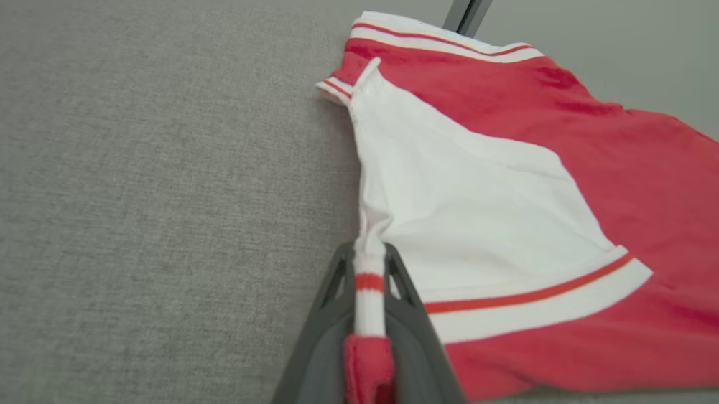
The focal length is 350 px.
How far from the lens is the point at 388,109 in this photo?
0.195 meters

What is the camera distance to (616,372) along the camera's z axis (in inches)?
5.28

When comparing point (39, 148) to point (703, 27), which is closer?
point (39, 148)

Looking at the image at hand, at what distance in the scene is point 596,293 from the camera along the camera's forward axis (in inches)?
5.93

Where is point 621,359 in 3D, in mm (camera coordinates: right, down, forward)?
(111, 67, 135)

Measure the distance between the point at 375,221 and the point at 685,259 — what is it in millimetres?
194

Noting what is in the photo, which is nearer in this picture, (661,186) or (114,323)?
(114,323)

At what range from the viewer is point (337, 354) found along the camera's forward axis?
67mm

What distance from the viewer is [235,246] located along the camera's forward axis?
0.137 meters

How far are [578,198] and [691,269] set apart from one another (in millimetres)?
75

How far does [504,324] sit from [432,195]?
62mm

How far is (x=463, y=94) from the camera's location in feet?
0.776

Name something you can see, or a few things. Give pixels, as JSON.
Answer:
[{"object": "striped cuff", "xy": [368, 291]}]

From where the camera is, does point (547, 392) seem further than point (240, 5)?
No

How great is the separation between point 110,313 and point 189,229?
3.9 cm

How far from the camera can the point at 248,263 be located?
0.440 ft

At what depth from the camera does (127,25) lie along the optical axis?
22.0 cm

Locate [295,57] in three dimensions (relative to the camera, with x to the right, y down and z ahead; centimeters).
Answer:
(-4.1, -9.4, 23.7)
